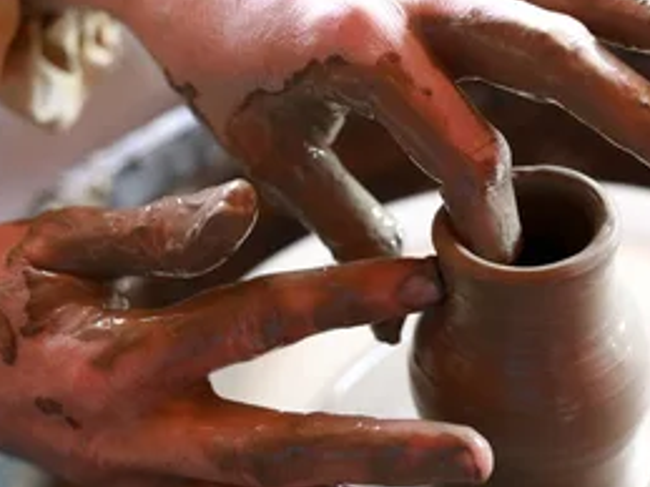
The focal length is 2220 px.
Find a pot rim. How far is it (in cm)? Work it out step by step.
Location: (550, 269)
Endpoints: (440, 259), (613, 209)
Size in pixels = √((613 − 440)² + (259 − 209)²) = 180 px
Actual size ≈ 4.9 cm
Distance = focal length × actual size / size in pixels = 2220 × 4.9 / 180 = 60.4 cm
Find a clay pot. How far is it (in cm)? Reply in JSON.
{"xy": [538, 370], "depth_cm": 60.3}
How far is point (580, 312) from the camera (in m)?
0.597
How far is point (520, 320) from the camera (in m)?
0.592
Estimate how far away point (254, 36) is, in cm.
60.0
